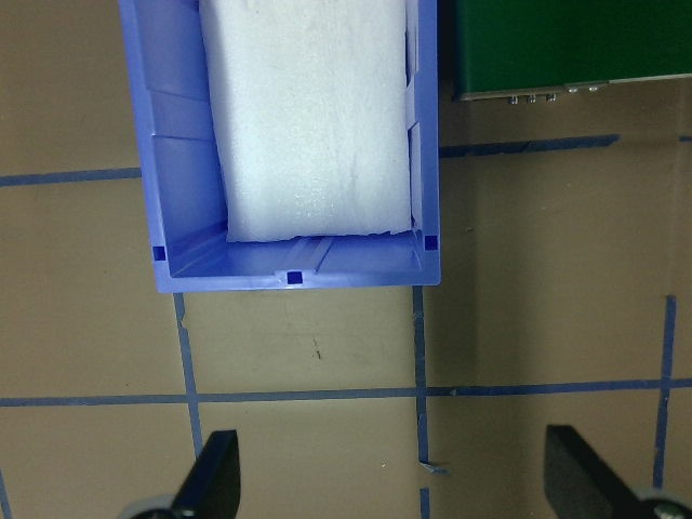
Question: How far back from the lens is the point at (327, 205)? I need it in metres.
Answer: 0.433 metres

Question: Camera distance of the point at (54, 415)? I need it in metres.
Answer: 0.535 metres

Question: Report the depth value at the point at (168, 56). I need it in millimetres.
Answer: 357 millimetres

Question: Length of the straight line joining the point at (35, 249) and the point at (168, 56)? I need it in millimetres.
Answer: 265 millimetres

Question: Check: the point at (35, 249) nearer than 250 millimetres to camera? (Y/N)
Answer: N

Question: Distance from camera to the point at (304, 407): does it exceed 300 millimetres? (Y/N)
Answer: Y

